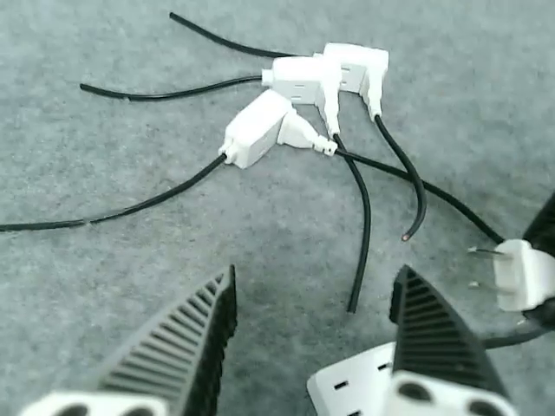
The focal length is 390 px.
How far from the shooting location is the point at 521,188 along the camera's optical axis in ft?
0.900

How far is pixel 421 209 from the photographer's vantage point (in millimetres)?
235

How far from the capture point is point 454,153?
0.285 meters

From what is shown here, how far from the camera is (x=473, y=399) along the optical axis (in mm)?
72

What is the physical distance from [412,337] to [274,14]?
1.144 ft

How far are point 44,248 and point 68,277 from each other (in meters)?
0.022

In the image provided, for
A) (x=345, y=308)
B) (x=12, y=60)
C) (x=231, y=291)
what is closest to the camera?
(x=231, y=291)

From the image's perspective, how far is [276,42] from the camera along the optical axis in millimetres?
340

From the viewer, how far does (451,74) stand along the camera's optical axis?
1.127 feet

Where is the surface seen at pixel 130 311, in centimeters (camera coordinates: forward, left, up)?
(19.0, 7.1, -5.0)

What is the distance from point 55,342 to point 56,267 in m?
0.038

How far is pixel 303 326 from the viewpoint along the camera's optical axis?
0.197 metres

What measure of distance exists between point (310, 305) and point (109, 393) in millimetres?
139

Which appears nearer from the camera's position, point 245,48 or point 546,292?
point 546,292

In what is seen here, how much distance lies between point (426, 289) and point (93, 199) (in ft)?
0.624

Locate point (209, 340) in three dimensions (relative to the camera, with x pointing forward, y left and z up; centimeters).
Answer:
(9.2, 1.6, -3.1)

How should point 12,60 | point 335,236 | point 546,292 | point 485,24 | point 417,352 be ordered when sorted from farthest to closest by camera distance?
point 485,24
point 12,60
point 335,236
point 546,292
point 417,352

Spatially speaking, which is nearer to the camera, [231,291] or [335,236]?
[231,291]

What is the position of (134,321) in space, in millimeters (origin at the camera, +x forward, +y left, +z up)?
(188, 68, -54)

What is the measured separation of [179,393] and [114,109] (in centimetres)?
23.8

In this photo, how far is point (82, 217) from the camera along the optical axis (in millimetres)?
216

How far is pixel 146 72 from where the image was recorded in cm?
29.6

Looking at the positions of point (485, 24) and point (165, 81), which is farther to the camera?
point (485, 24)
